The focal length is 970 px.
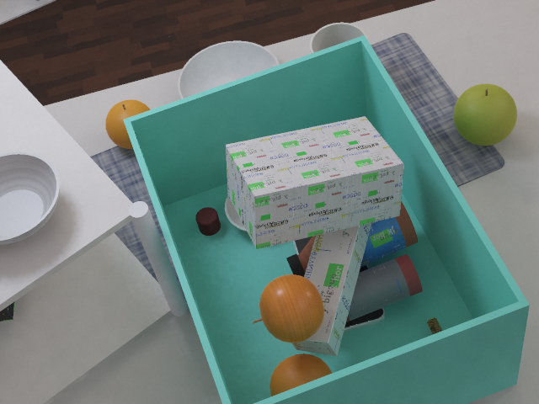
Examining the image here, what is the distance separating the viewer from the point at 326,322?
100.9 centimetres

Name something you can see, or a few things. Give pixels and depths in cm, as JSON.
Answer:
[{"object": "box", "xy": [313, 181], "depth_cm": 97.5}]

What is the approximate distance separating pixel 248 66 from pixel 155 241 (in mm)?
420

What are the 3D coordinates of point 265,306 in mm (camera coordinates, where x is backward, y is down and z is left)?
(-970, 105, 4)

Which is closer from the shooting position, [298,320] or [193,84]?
[298,320]

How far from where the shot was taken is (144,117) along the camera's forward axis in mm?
1117

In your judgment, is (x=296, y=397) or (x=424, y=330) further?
(x=424, y=330)

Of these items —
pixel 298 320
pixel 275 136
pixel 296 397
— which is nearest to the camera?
pixel 296 397

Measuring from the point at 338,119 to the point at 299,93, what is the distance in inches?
3.25

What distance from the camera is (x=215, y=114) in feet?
3.780

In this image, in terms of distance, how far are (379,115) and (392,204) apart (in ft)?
0.632

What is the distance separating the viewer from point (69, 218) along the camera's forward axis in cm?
100.2

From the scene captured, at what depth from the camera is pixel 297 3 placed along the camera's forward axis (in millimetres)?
2512

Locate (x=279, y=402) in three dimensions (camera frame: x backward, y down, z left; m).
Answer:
(-0.887, 0.183, -0.009)

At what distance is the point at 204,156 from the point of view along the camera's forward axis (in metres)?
1.203

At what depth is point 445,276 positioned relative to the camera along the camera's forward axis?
1.132 metres

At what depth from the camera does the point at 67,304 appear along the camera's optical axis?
1174 mm

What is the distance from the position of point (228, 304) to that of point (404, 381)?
27.8 centimetres
